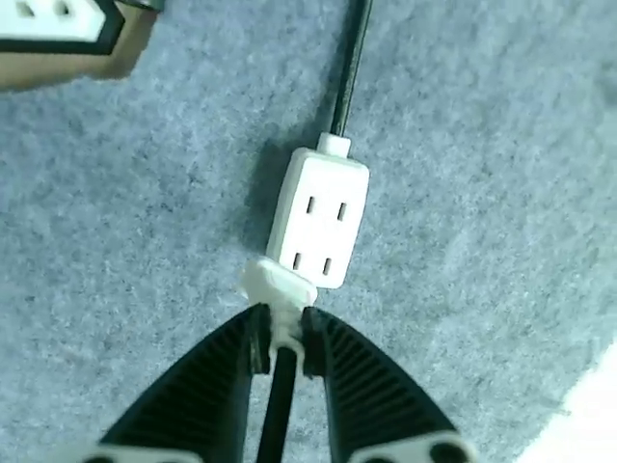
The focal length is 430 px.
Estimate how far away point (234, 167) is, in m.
0.165
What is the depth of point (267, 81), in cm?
15.7
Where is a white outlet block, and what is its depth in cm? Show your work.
Location: (319, 217)
Endpoints: (279, 197), (361, 220)
Size in pixels = √((361 - 279)² + (220 - 197)²) = 85 px
True size ≈ 3.2 cm
Depth = focal length · true size / size in pixels = 430 · 3.2 / 85 = 16.2 cm
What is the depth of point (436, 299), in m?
0.205
